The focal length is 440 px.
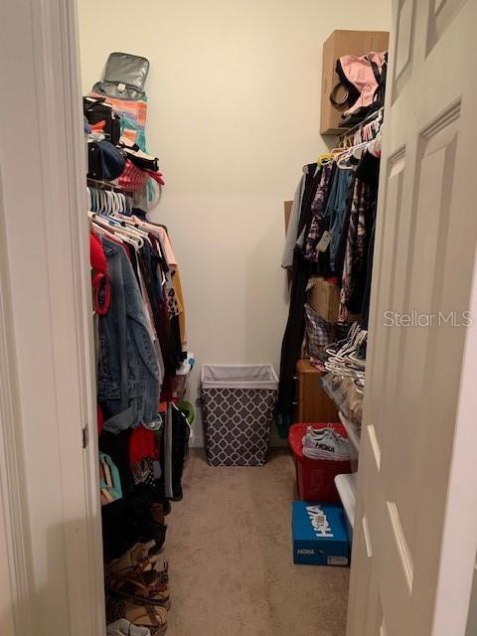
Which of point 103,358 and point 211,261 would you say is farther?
point 211,261

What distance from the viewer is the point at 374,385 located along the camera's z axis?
1032 mm

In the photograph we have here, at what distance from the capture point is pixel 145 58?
8.20 ft

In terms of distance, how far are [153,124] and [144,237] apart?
3.37ft

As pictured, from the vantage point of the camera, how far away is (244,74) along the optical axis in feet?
8.43

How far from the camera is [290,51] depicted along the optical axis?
255cm

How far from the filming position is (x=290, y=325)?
279 cm

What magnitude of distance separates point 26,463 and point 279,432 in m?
2.11

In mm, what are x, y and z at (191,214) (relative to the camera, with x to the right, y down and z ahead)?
(-296, -651, 2727)

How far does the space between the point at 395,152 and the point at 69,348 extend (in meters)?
0.83

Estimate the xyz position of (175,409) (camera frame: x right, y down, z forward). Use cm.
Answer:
(-34, 49, 232)

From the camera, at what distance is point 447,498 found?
0.48 metres

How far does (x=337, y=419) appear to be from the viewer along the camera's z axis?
2.62 metres

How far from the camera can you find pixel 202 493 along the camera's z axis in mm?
2488

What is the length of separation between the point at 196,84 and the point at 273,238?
101 centimetres

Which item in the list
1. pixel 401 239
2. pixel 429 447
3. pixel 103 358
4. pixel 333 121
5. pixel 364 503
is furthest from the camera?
pixel 333 121

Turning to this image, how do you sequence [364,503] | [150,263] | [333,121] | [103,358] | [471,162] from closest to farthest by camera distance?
[471,162] → [364,503] → [103,358] → [150,263] → [333,121]

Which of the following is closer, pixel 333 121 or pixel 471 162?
pixel 471 162

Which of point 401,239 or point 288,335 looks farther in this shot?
point 288,335

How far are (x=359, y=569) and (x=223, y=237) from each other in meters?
2.05

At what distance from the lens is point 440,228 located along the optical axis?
59 cm

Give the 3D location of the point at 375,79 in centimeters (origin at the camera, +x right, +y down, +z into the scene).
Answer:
(72, -125, 228)

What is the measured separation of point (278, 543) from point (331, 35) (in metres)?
2.70
